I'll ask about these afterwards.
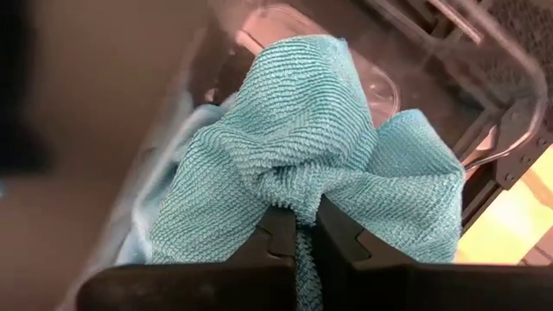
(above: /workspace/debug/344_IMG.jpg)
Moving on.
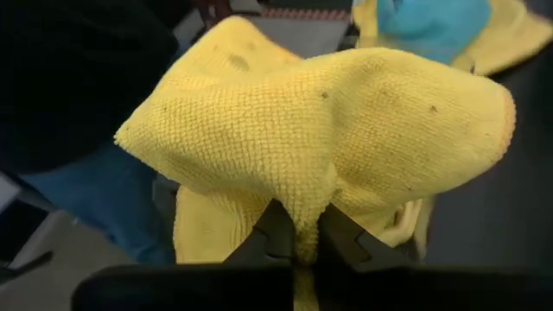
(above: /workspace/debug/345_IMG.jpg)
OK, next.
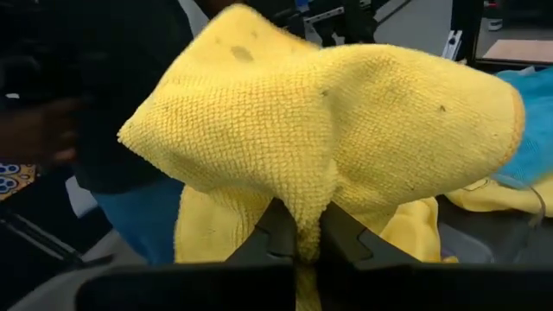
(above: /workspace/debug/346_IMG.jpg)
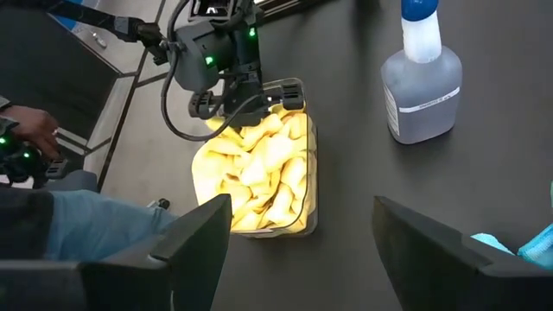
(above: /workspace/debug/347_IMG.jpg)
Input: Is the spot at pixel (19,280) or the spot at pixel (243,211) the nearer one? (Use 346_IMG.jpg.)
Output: The spot at pixel (243,211).
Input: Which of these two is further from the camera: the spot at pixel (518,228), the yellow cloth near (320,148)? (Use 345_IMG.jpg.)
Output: The spot at pixel (518,228).
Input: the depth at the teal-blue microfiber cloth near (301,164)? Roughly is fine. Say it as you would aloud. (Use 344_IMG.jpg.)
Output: Nine centimetres.
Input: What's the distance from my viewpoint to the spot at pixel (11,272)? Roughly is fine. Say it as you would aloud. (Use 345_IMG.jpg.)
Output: One hundred forty-six centimetres.
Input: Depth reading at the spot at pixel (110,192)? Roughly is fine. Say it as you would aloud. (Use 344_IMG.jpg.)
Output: Twenty-three centimetres.
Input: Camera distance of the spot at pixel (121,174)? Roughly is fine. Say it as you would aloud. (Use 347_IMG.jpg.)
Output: Two hundred six centimetres.
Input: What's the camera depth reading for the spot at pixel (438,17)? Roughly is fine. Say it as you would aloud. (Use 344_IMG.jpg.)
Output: Twenty-four centimetres.
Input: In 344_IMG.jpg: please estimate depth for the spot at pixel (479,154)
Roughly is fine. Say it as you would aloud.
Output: Twenty-seven centimetres.
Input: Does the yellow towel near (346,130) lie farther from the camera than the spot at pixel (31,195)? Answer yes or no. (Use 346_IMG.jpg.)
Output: No.
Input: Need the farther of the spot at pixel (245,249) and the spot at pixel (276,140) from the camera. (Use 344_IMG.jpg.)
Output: The spot at pixel (276,140).
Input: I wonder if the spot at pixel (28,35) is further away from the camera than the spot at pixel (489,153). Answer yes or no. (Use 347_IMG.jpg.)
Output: Yes.
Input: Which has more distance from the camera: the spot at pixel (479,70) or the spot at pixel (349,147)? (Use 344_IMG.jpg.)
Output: The spot at pixel (479,70).
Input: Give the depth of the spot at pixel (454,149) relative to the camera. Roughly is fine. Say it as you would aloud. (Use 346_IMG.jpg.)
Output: Ten centimetres.
